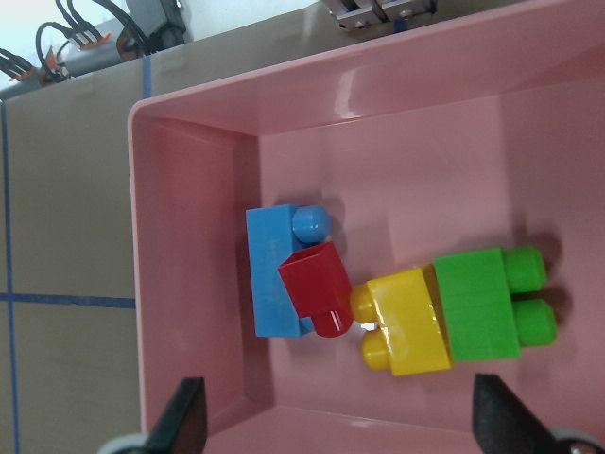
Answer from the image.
1. Looking at this photo, is pixel (109, 204) or pixel (203, 168) farther from where the picture was taken?
pixel (109, 204)
2. Depth order question: does pixel (337, 89) come after pixel (423, 262) going away from the camera?
no
3. Who is nearer to the camera, pixel (216, 438) or pixel (535, 126)?
pixel (535, 126)
4. How far does the camera sit from pixel (194, 327)?
roughly 0.328m
5. What's the length of the vector from pixel (423, 262) to pixel (535, 126)?
roughly 0.111m
